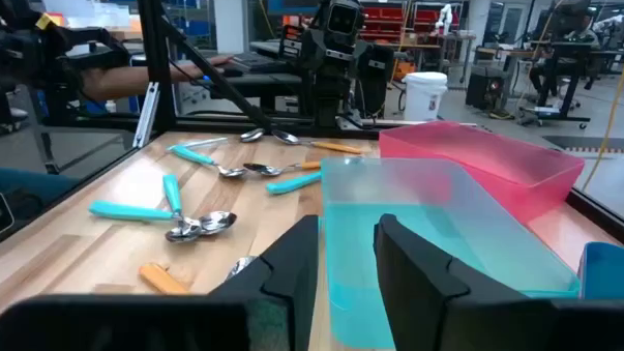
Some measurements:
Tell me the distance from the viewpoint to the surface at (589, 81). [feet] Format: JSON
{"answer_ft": 13.4}
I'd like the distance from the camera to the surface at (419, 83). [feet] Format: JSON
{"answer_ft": 11.7}
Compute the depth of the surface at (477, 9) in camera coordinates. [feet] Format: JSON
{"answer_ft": 15.2}
